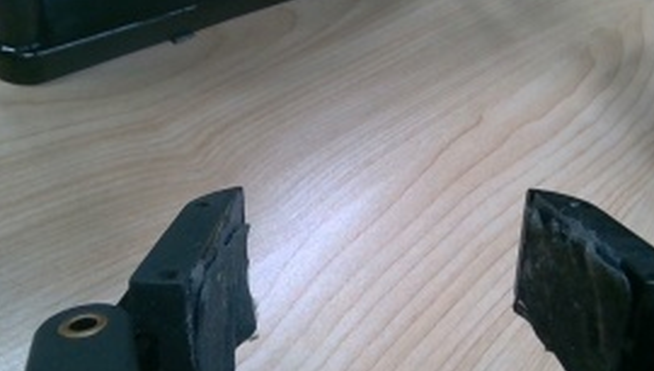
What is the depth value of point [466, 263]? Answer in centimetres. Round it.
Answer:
21
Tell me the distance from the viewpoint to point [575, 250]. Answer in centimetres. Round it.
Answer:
8
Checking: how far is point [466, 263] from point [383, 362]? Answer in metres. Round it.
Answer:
0.06
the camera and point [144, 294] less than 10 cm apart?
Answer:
yes
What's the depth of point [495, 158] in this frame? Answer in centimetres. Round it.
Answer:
25
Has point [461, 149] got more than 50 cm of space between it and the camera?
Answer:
no
